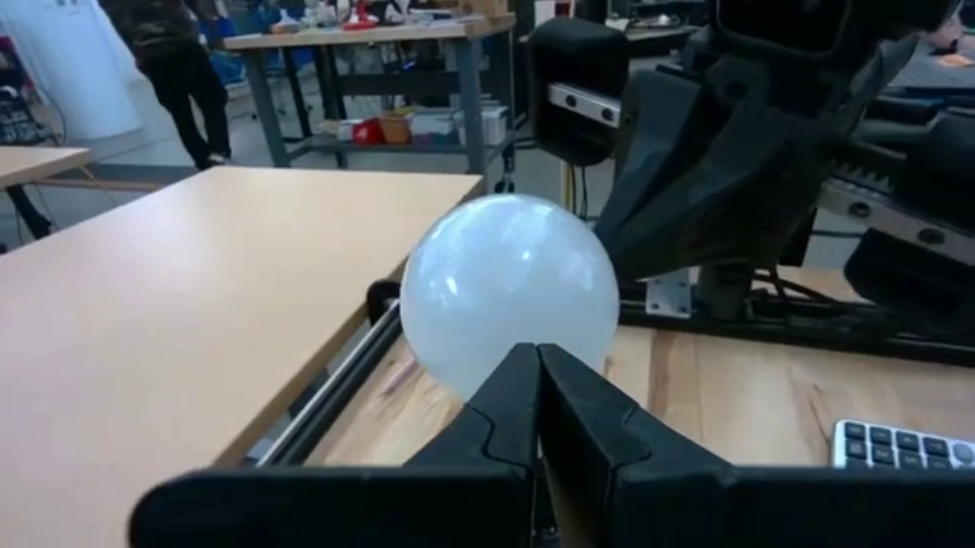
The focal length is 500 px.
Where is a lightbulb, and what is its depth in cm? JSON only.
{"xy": [509, 279], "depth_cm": 12.1}
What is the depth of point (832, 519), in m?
0.035
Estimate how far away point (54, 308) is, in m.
0.697
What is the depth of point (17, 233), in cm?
254.5
